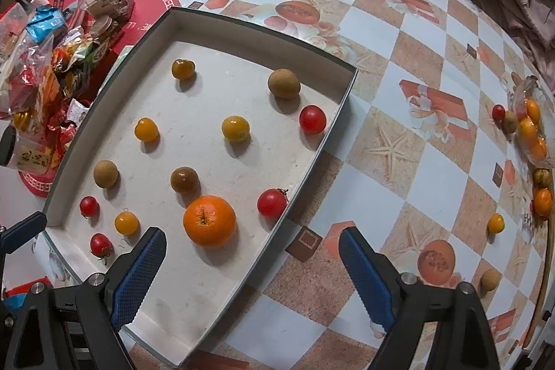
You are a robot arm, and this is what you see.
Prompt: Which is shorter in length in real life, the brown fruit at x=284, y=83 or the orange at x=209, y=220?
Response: the brown fruit

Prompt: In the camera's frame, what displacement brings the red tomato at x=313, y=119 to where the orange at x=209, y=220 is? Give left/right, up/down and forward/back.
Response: 0.077 m to the left / 0.072 m down / 0.021 m back

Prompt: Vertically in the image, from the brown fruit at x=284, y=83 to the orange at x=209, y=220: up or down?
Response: down

